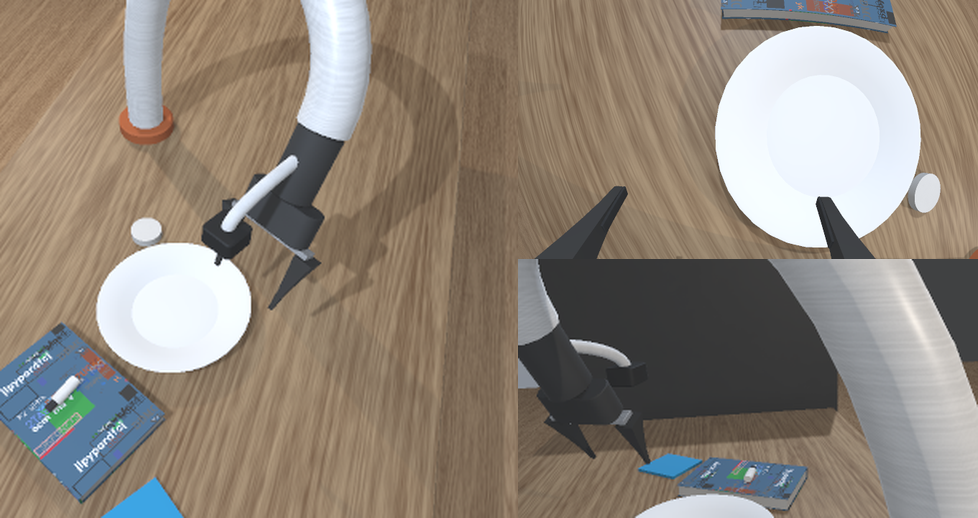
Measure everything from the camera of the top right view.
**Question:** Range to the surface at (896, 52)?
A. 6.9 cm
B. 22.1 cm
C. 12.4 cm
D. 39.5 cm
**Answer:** B

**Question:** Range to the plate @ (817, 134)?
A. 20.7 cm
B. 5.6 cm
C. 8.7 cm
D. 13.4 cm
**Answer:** A

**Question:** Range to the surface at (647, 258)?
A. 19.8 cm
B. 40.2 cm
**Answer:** A

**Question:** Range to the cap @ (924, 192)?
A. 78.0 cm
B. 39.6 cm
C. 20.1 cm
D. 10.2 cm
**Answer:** C

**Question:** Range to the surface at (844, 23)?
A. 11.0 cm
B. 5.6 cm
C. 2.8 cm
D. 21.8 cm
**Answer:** D

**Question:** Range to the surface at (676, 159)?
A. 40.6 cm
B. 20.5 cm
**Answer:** B

